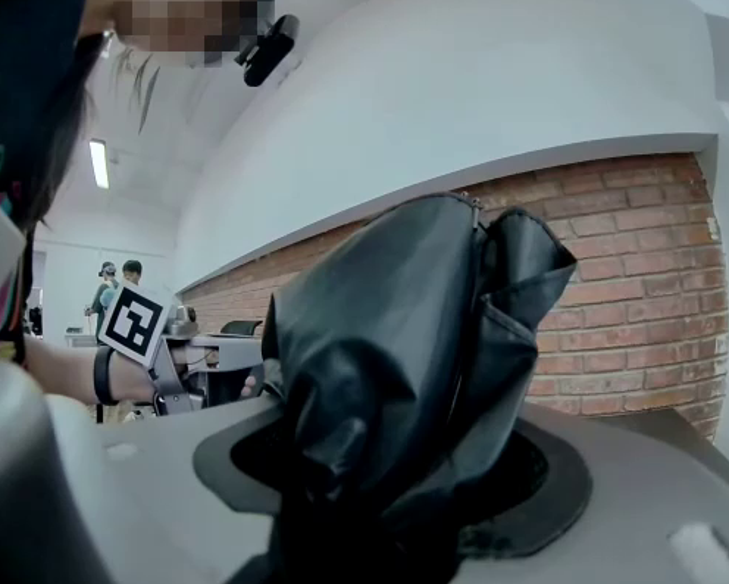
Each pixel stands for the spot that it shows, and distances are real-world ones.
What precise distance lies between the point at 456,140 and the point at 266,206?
97.1 cm

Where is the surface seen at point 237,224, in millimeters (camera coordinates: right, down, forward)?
(-852, -439, 1341)

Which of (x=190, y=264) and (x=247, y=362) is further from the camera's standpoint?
(x=190, y=264)

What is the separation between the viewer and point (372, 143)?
2.104 ft

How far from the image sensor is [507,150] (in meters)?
0.389

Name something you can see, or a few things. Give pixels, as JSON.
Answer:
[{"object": "umbrella", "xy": [413, 339]}]

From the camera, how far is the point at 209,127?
193.7 centimetres

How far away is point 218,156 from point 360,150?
2441mm

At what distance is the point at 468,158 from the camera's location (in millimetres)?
452

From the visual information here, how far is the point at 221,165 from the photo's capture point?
6.190 ft

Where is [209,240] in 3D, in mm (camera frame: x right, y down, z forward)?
(-1437, -456, 1807)

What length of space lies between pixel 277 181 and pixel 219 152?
192.2 centimetres

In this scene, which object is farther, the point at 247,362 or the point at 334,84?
the point at 334,84

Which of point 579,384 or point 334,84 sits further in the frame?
point 334,84

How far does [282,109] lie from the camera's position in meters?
1.110

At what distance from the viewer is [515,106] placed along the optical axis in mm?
363

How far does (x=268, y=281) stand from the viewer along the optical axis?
128.4cm

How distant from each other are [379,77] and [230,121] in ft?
7.563
